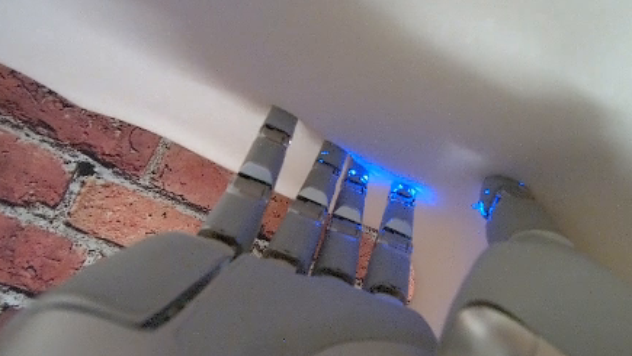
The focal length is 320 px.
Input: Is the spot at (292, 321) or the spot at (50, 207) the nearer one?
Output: spot at (292, 321)
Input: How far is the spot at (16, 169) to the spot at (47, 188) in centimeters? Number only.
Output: 3.2
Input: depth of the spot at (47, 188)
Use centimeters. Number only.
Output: 38.9
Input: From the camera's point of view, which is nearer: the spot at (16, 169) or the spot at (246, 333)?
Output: spot at (246, 333)
